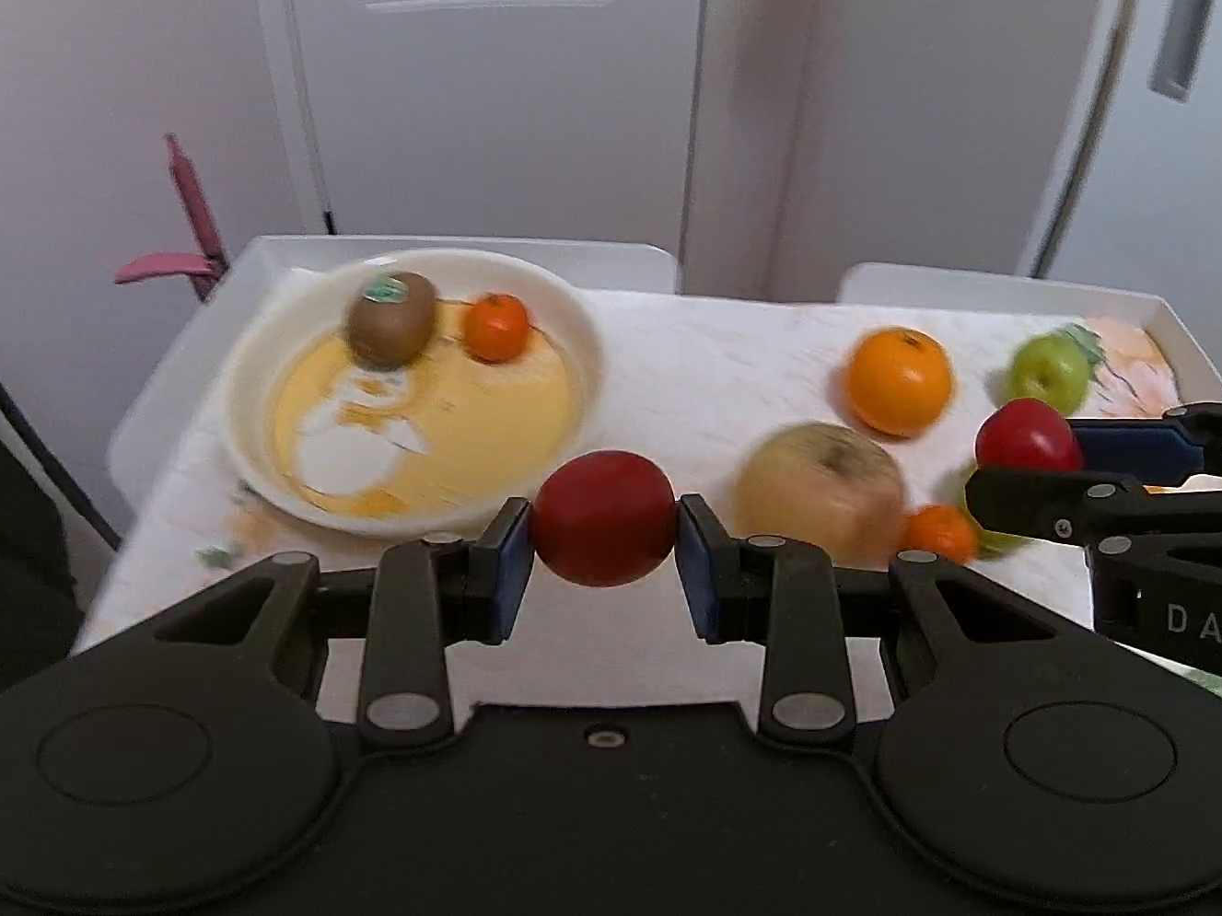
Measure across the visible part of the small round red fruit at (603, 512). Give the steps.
True size: about 2.9 cm
Edge pixels: (603, 450), (603, 586)
Size in pixels = 586 - 450 = 136 px
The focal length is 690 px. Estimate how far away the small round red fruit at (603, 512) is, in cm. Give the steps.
Depth = focal length * true size / size in pixels = 690 * 2.9 / 136 = 14.7 cm
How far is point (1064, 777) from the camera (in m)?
0.043
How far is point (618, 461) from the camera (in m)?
0.144
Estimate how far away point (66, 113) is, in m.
0.610
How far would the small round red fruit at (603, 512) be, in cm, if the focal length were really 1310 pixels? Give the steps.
Depth = focal length * true size / size in pixels = 1310 * 2.9 / 136 = 27.9 cm
